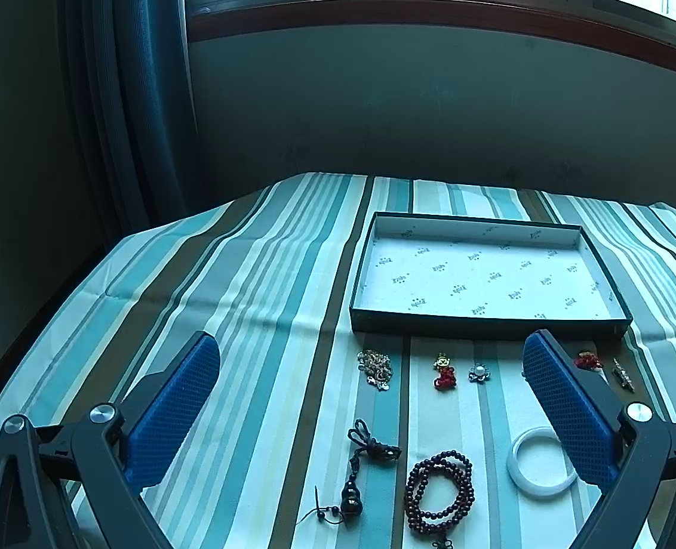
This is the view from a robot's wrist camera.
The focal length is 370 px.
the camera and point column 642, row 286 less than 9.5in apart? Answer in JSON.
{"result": false}
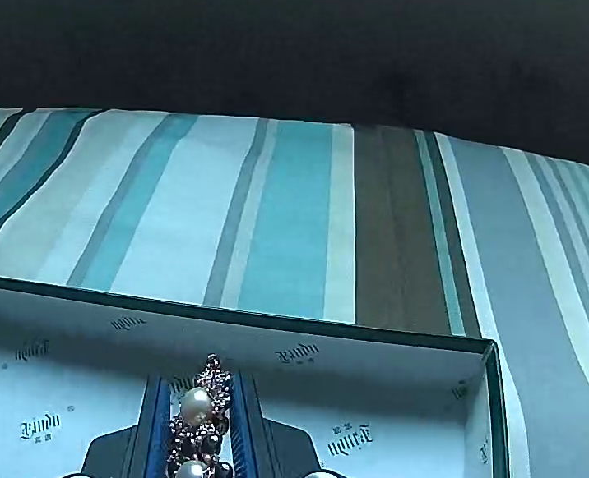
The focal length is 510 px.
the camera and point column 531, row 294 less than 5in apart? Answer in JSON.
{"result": false}
